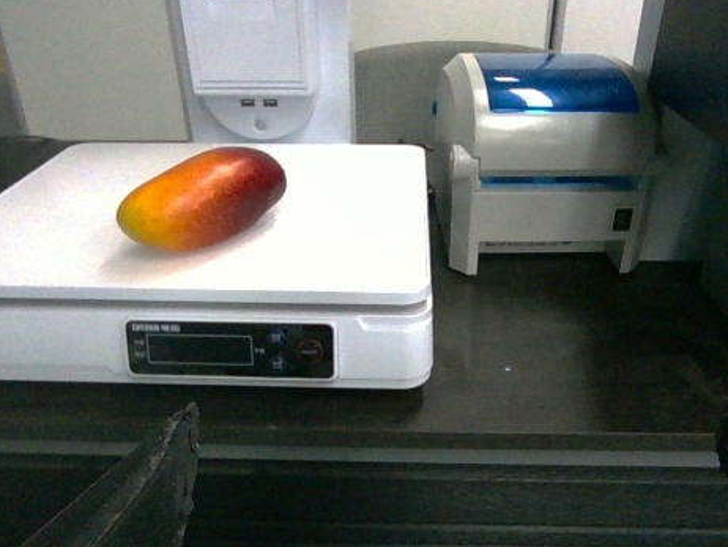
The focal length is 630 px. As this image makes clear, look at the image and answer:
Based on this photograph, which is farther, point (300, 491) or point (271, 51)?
point (271, 51)

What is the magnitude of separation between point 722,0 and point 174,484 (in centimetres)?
44.8

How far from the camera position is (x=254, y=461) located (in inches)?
16.29

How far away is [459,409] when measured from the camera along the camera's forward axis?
421 mm

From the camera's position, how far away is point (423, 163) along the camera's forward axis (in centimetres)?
58.1

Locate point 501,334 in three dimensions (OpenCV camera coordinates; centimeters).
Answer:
(10.8, 4.8, 49.5)

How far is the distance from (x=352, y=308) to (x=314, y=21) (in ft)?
1.17

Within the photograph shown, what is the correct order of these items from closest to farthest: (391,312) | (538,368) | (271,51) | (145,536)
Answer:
(145,536) → (391,312) → (538,368) → (271,51)

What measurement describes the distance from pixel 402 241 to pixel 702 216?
0.942 ft

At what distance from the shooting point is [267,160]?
0.45 meters

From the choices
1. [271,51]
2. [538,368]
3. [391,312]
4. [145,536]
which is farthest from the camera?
[271,51]

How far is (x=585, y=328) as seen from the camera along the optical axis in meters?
0.50

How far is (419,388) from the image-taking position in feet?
1.44

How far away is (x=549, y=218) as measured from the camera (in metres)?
0.55

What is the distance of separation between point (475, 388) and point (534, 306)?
12.3 centimetres

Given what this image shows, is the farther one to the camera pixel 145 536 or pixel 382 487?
pixel 382 487

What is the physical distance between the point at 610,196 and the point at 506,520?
0.28 m

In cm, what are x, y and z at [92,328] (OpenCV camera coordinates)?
(-16.9, 3.5, 40.4)

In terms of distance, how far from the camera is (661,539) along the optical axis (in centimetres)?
43.3

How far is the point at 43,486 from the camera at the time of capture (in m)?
0.43

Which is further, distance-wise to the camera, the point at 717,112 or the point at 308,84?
the point at 308,84

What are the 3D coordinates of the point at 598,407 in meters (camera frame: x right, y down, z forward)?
(0.157, 0.090, 0.419)

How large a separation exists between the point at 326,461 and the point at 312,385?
0.05 m
